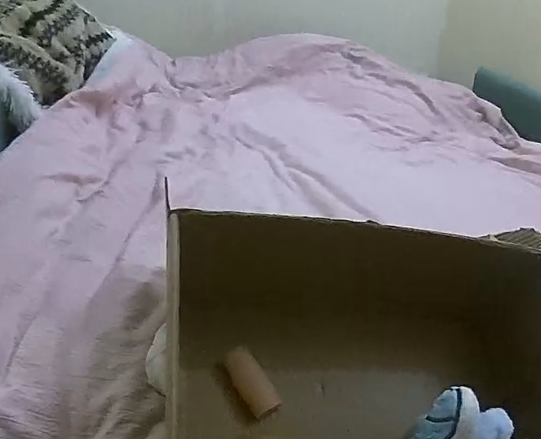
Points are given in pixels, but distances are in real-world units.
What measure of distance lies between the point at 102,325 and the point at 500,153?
1.167 metres

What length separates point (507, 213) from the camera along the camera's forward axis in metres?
0.851

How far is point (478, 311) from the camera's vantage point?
389 mm

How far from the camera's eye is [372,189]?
0.813 m

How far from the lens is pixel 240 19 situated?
1.671 m

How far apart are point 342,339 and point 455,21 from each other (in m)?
1.861

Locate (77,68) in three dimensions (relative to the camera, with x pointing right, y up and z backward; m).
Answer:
(-0.348, 0.308, -0.855)

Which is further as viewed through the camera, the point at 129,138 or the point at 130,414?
the point at 129,138

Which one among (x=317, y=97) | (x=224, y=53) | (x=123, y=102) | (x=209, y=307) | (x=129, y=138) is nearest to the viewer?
(x=209, y=307)

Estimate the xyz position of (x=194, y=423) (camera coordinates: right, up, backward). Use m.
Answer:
(-0.049, -0.133, -0.295)

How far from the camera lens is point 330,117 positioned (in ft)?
4.097

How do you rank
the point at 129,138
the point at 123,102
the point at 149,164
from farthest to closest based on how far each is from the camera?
the point at 123,102 → the point at 129,138 → the point at 149,164

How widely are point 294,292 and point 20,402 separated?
21.7 centimetres

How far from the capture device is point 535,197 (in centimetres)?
95.9

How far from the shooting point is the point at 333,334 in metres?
0.364

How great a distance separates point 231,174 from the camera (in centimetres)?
78.0

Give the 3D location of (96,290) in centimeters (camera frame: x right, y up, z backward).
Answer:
(-16.2, -6.3, -42.8)

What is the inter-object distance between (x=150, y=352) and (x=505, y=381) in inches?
11.58

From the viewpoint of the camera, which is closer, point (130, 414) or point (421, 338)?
point (130, 414)

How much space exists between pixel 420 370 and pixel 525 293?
108 millimetres

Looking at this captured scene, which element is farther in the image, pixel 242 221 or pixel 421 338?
pixel 421 338

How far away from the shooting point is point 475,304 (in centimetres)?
37.9

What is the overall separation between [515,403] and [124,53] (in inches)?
38.71
